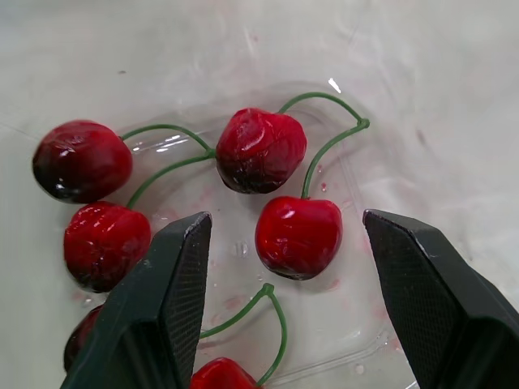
### To drag a selection box from the center of the glossy round cherry located at (x=107, y=239) to the center of the red cherry located at (x=262, y=143) in top-origin pixel coordinates, would the y displacement be positive or negative?
negative

### To switch this shot from landscape to portrait, suppose you rotate it a quarter turn to the left, counterclockwise. Would the red cherry located at (x=262, y=143) then sit below or above the glossy round cherry located at (x=107, y=239)?
above

### Sliding the glossy round cherry located at (x=107, y=239) straight sideways in the image until it meets the red cherry located at (x=262, y=143), which direction would it travel: left or right?
right

